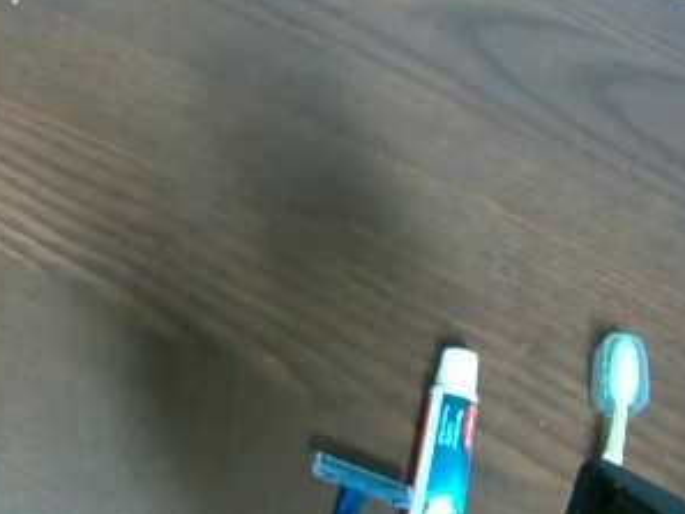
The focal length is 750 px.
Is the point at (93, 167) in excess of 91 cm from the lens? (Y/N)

N.

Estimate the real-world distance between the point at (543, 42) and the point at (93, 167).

28.2 cm.

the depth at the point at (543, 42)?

48.0 cm.

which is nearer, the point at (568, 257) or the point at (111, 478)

The point at (111, 478).

